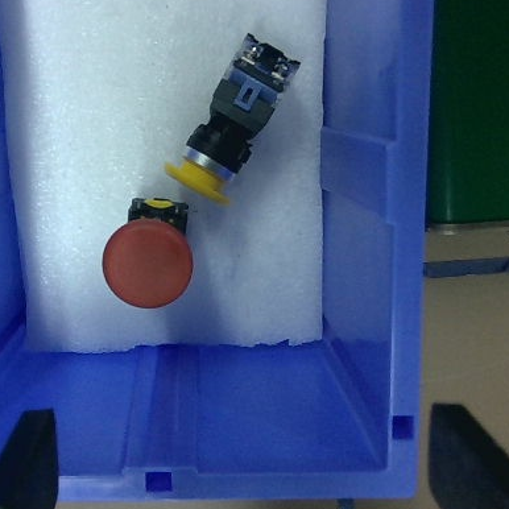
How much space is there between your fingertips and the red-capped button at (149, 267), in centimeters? Roughly 10.3 cm
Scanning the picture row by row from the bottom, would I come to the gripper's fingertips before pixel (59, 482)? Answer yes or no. No
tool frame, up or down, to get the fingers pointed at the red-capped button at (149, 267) Up
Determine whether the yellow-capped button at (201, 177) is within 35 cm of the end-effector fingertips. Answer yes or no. Yes
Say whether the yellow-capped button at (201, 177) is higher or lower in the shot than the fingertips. Higher
